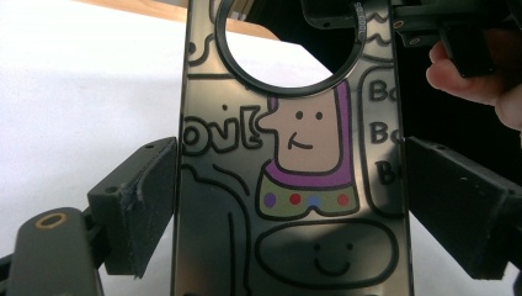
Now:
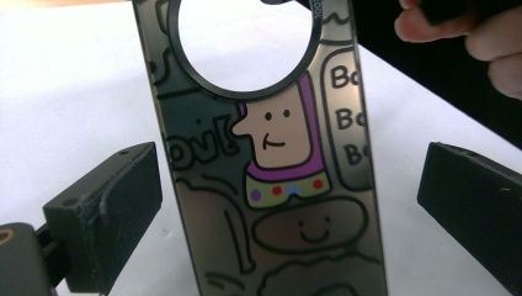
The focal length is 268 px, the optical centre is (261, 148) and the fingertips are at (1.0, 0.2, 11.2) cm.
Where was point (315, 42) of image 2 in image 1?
[398, 39]
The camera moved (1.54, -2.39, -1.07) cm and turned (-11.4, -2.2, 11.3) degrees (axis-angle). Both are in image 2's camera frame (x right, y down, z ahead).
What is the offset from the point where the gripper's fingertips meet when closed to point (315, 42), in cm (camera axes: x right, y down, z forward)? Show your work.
Match in image 1: (398, 39)
Lens distortion: small
Corrected for the turn = (398, 39) rotated by (11.4, 2.2, -11.3) degrees = (396, -64)
Shift in y = -64 − 42 = -106 px
Pixels from centre = -64 − 148 = -212 px
Depth = (focal length × move down − pixels from centre × move ahead) ÷ shift = (268 × (-2.39) − (-212) × (-1.07)) ÷ (-106) = (-640.52 − 226.84) ÷ (-106) = -867.36 ÷ (-106) = 8.2 cm
Right of the camera = (x − centre x) × depth ÷ focal length = (315 − 261) × 8.2 ÷ 268 = 1.7 cm
Down from the camera = (y − centre y) × depth ÷ focal length = (42 − 148) × 8.2 ÷ 268 = -3.2 cm
Offset = (right, down, depth) − fingertips = (1.7, -3.2, 8.2) − (1.0, 0.2, 11.2) = (0.7, -3.4, -3.0) cm
If I closed now, would that point be between the fingertips? no
